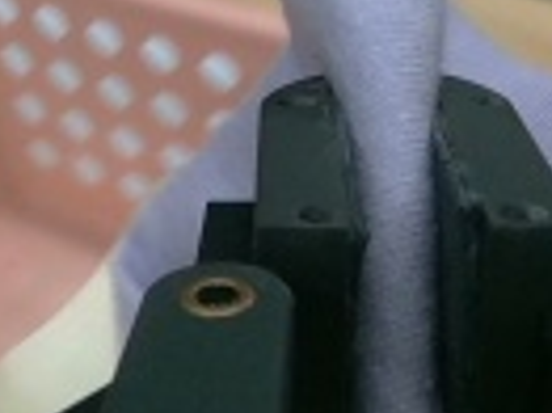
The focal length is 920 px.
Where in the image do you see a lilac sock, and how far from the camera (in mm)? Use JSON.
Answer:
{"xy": [372, 27], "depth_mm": 102}

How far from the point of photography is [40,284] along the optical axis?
24.9cm

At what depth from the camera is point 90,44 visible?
0.680 ft

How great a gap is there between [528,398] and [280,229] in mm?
26

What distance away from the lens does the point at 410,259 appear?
90mm

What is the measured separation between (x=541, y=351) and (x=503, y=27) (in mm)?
276

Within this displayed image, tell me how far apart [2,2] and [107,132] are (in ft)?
0.130

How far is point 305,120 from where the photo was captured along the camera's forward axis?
0.097 metres

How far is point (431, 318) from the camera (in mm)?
89

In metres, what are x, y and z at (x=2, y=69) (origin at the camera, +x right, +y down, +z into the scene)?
(-0.068, -0.034, 0.228)

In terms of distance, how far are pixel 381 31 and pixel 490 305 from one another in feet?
0.124

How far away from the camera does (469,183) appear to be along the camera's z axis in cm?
8.2

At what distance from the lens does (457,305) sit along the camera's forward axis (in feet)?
0.267

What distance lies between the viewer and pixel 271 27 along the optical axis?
7.06 inches

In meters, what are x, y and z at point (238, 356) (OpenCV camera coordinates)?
(-0.003, 0.010, 0.066)
